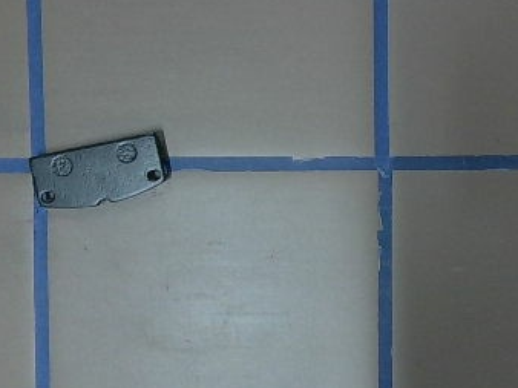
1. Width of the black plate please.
40 millimeters
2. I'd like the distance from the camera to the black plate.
485 millimeters
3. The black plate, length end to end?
94 millimeters
